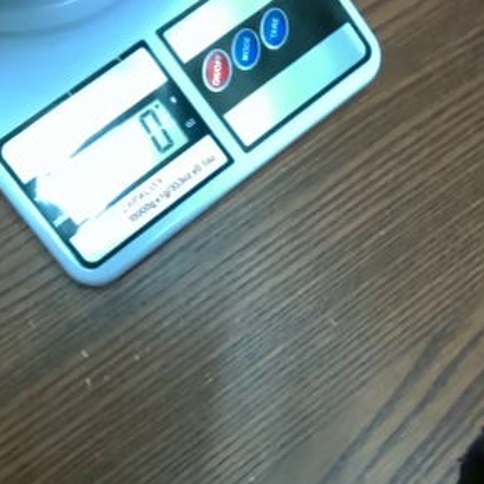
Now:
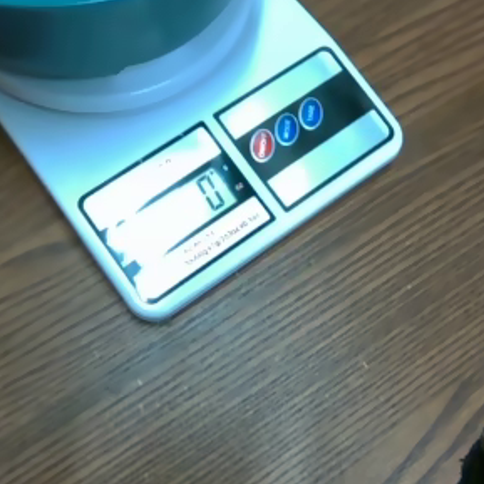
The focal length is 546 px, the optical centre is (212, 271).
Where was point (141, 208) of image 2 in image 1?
[75, 152]
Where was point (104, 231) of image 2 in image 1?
[31, 183]
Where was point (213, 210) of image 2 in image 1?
[160, 152]
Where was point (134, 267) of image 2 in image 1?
[70, 226]
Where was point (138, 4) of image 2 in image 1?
out of view
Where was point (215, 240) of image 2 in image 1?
[163, 190]
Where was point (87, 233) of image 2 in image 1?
[9, 186]
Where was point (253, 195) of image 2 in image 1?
[207, 133]
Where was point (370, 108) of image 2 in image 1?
[345, 20]
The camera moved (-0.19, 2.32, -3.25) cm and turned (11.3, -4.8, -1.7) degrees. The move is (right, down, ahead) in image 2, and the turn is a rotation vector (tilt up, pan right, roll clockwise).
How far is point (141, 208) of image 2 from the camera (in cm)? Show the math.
In image 1: (75, 152)
Lens distortion: small
Without the rotation = (75, 152) rotated by (-11.3, 4.8, 1.7) degrees = (127, 259)
Parallax in y = 259 - 208 = 51 px
Pixels from centre = 259 - 271 = -12 px
Depth = (focal length * move down - pixels from centre * move ahead) / parallax = (546 * 2.32 - (-12) * (-3.25)) / 51 = (1266.72 - 39) / 51 = 1227.72 / 51 = 24.1 cm
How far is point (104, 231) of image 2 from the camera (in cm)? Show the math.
In image 1: (31, 183)
Lens distortion: small
Without the rotation = (31, 183) rotated by (-11.3, 4.8, 1.7) degrees = (84, 288)
Parallax in y = 288 - 231 = 57 px
Pixels from centre = 288 - 271 = 17 px
Depth = (focal length * move down - pixels from centre * move ahead) / parallax = (546 * 2.32 - 17 * (-3.25)) / 57 = (1266.72 - (-55.25)) / 57 = 1321.97 / 57 = 23.2 cm
